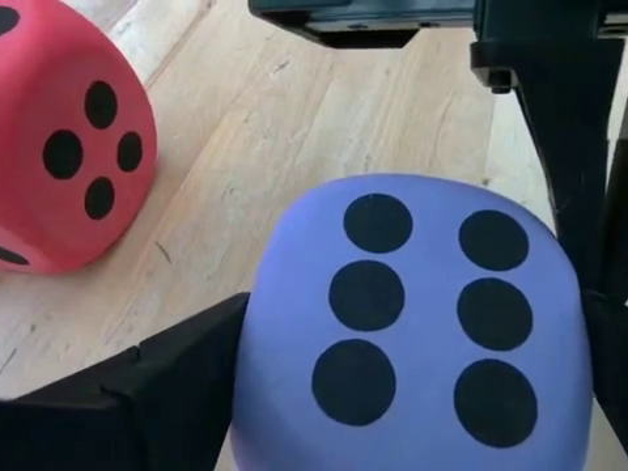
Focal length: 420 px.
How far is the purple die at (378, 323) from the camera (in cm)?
9.1
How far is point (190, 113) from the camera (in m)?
0.176
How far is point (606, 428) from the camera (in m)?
0.139
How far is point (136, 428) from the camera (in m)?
0.061
